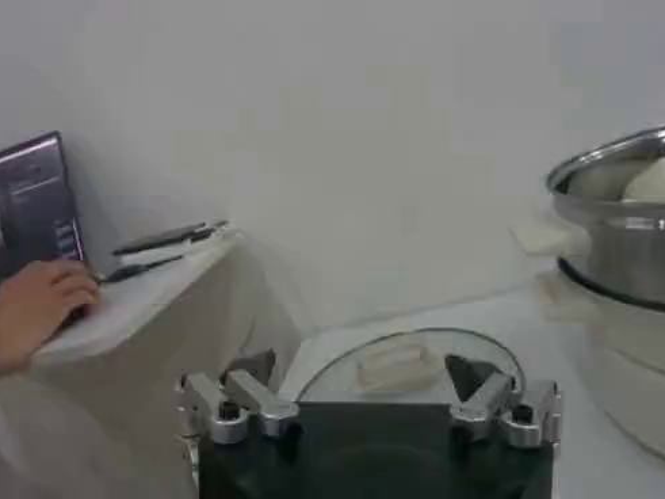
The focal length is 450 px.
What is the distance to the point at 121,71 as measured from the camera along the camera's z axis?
704 millimetres

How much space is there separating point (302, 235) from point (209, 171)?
0.184 meters

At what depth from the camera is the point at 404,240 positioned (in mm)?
706

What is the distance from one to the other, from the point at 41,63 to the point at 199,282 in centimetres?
43.5

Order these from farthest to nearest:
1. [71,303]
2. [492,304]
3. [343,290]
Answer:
[343,290], [492,304], [71,303]

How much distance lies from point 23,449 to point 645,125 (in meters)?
1.355

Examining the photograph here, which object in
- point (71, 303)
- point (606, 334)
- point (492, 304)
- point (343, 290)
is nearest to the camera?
point (606, 334)

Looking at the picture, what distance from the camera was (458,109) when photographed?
62.9 cm

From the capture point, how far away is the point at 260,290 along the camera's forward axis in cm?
78.4

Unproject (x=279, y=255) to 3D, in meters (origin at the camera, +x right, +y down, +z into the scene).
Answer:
(-0.089, 0.010, 0.755)

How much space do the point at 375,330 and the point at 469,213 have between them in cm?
23.5

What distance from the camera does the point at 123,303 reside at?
53.8 centimetres

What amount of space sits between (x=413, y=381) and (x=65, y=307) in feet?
1.347

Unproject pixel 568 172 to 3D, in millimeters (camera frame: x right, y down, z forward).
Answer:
(224, -73, 419)

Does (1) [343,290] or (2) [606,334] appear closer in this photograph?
(2) [606,334]

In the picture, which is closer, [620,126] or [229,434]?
[229,434]

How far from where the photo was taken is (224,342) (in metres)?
0.830

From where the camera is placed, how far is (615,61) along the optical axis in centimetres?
57.5

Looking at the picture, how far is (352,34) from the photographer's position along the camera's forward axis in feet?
2.049

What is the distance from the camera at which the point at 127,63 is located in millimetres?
699

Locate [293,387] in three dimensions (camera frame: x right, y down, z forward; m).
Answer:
(-0.057, 0.199, 0.648)

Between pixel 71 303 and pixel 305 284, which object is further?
pixel 305 284

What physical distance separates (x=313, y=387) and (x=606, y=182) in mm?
439
